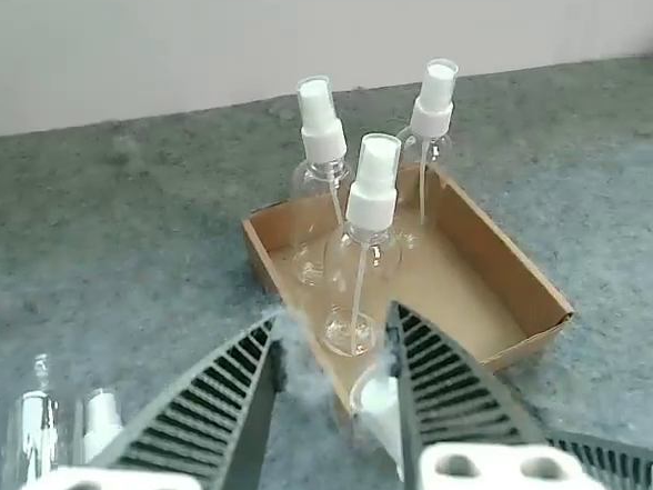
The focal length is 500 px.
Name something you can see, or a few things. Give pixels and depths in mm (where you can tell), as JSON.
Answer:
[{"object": "loose bottle", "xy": [30, 440]}, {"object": "box", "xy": [514, 295], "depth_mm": 399}]

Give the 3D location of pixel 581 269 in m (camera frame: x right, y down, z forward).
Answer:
(0.222, 0.021, 0.444)

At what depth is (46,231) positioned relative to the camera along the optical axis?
0.449m

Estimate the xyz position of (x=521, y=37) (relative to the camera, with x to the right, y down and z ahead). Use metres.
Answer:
(0.244, -0.260, 0.640)

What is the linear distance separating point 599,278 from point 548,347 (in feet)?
0.313

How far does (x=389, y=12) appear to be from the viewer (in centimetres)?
57.0

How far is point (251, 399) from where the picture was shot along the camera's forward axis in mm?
102

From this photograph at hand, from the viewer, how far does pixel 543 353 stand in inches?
15.37

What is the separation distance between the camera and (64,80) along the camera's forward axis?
0.527m

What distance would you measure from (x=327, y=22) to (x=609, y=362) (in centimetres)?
43.4

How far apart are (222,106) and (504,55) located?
0.363 meters

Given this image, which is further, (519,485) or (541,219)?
(541,219)

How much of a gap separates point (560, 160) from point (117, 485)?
54.9 cm

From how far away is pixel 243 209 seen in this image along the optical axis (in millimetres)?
477

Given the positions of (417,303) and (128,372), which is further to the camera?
(417,303)

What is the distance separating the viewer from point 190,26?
1.716ft

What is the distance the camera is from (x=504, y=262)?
399 millimetres

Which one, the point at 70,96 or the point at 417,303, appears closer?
the point at 417,303
